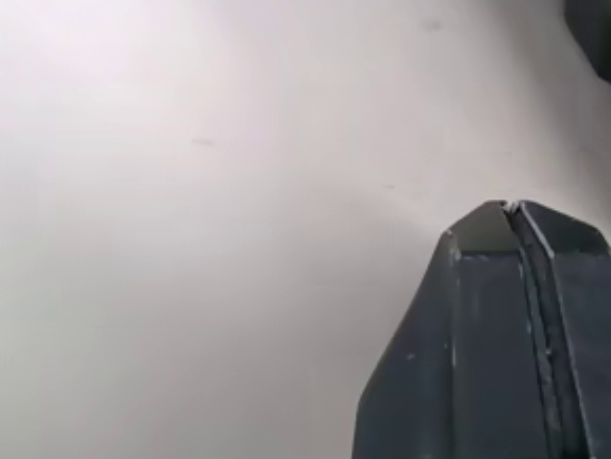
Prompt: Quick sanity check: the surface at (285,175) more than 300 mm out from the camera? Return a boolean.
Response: false

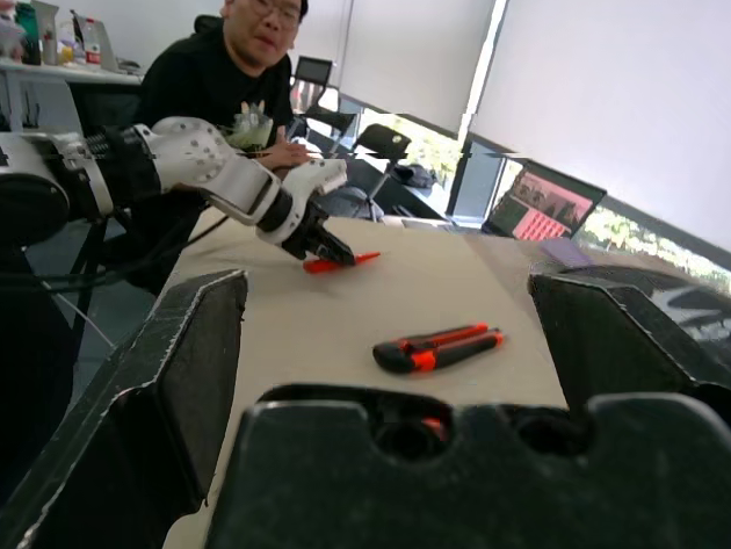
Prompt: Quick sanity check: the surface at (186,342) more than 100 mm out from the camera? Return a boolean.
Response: false

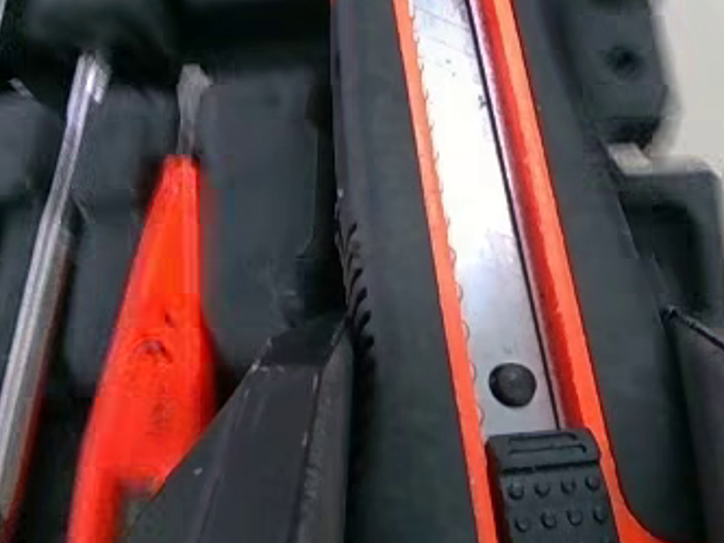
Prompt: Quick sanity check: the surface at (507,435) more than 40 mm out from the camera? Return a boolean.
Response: true

